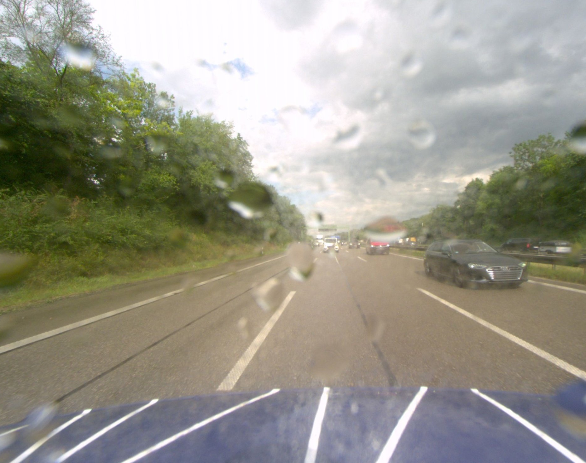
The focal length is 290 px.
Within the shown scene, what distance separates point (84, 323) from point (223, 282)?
5.90 metres

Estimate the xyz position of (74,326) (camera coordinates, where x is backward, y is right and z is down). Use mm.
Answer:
(-6812, -4682, 2076)

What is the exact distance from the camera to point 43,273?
12.7m

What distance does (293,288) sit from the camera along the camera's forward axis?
10.2 metres

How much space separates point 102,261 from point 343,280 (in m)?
11.5

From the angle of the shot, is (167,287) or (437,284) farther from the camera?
(167,287)

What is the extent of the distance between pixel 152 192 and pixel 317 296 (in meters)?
21.1

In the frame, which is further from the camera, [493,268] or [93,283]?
[93,283]

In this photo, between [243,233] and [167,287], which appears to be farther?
[243,233]

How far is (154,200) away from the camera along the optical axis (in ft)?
80.6

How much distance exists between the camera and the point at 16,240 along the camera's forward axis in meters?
12.4

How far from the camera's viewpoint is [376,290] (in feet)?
29.9

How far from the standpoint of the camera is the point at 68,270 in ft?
44.8

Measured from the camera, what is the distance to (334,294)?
28.4ft

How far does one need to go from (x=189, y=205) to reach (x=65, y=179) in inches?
593

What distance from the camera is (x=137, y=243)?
1813 centimetres

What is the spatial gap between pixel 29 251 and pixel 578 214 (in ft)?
172

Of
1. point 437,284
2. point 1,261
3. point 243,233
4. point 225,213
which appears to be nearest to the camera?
point 437,284

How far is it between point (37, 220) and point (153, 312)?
416 inches

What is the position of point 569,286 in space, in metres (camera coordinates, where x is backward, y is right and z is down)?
(-7.70, 8.45, 1.67)

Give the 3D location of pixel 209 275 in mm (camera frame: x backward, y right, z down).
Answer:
(-15911, -4300, 2377)

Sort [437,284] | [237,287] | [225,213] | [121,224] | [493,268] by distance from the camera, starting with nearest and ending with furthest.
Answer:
1. [493,268]
2. [437,284]
3. [237,287]
4. [121,224]
5. [225,213]

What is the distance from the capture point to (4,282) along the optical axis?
1135 centimetres
